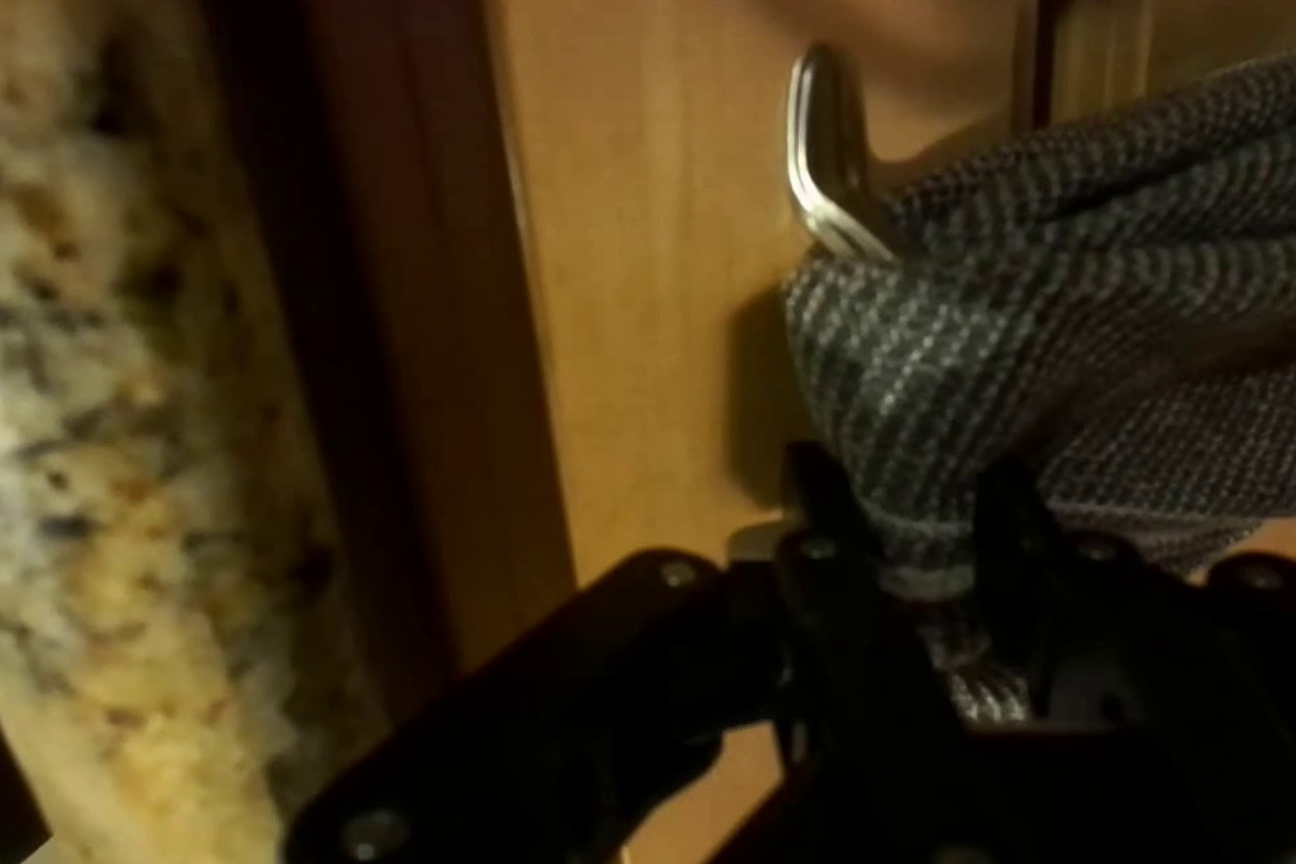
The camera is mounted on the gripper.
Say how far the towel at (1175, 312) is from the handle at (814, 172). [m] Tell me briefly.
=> approx 0.06 meters
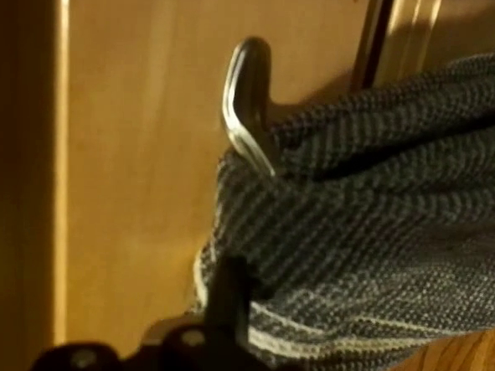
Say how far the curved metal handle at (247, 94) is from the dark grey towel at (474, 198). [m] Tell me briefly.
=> approx 0.08 meters
